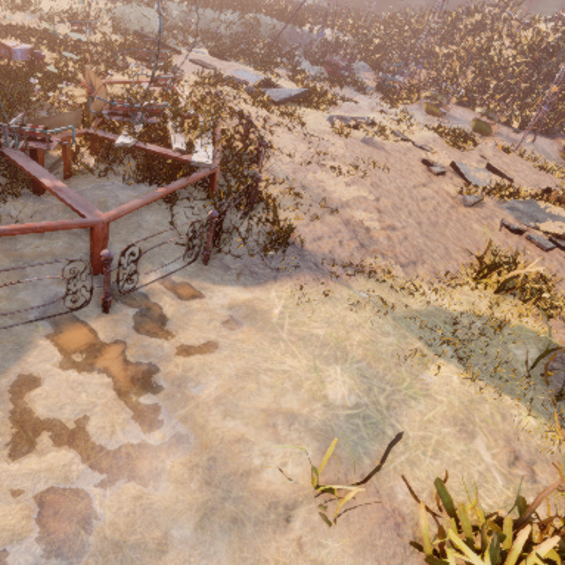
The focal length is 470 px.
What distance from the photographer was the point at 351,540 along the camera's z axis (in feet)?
14.4

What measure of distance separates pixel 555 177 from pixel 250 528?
1818 cm

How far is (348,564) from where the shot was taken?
13.8 ft

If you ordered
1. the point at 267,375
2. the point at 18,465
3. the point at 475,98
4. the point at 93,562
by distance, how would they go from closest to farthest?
the point at 93,562, the point at 18,465, the point at 267,375, the point at 475,98

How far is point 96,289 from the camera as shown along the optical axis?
6.59m

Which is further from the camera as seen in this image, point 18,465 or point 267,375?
point 267,375

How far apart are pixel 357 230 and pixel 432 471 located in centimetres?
541

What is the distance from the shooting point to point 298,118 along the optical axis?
16702mm

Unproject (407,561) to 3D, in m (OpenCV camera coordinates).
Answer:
(1.13, 2.53, 4.34)

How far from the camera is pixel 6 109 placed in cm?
984

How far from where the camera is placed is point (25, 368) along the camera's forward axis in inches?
205

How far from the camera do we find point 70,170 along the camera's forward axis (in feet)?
29.3

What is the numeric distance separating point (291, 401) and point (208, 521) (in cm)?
171

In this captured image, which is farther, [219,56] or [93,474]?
[219,56]

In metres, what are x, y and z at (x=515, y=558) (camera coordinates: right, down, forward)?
(1.99, 2.37, 4.14)

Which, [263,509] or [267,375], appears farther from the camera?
[267,375]

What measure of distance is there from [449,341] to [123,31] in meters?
19.7

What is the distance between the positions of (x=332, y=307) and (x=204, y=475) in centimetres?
339

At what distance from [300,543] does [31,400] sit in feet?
10.2

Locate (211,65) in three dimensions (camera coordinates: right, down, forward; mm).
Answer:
(-3169, -9578, 20773)

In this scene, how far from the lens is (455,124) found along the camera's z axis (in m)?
22.8

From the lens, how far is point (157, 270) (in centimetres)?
733

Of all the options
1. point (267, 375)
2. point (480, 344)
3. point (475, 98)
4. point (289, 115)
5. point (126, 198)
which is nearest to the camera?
point (267, 375)
